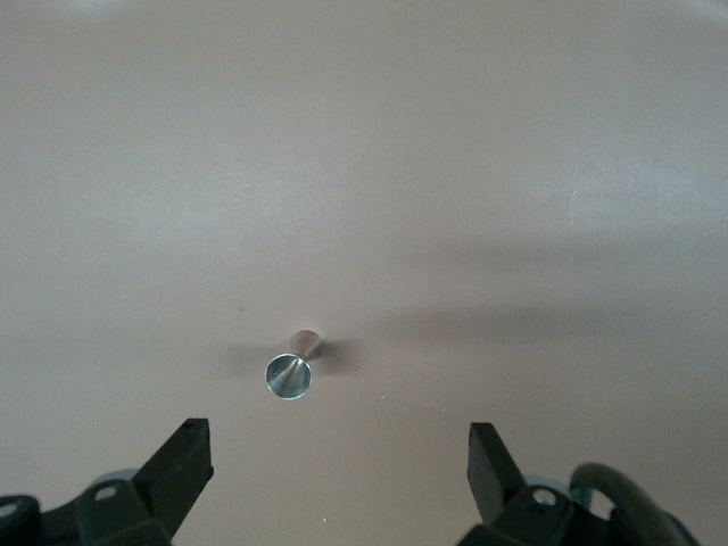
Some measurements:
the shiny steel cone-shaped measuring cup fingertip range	34 cm
